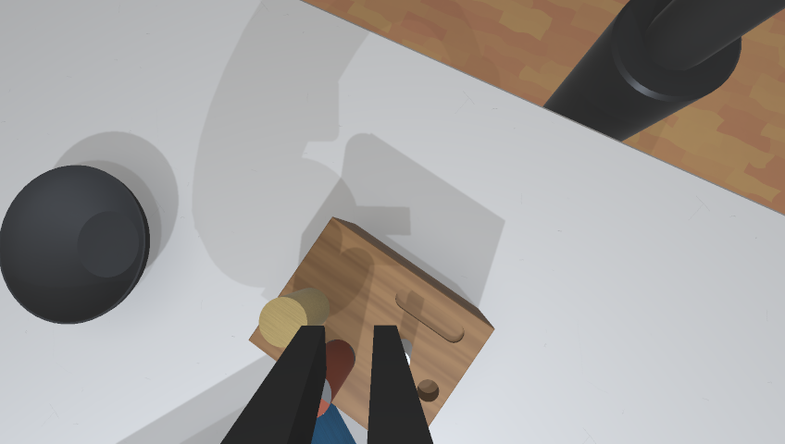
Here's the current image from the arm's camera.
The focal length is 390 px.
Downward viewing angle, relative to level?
84°
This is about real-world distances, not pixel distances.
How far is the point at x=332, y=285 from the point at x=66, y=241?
255 millimeters
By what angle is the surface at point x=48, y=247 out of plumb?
48°
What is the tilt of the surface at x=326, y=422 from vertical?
0°
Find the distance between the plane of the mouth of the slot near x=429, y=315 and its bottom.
4 millimeters
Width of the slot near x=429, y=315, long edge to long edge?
12 millimeters
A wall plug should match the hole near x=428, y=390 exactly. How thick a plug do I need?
13 millimeters
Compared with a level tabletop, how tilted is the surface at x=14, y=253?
62°
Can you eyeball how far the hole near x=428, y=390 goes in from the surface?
14 millimeters
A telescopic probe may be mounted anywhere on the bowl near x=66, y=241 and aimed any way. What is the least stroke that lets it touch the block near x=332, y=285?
109 millimeters
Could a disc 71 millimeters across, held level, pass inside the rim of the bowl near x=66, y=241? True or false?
True
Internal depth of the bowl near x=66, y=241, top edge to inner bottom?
35 millimeters
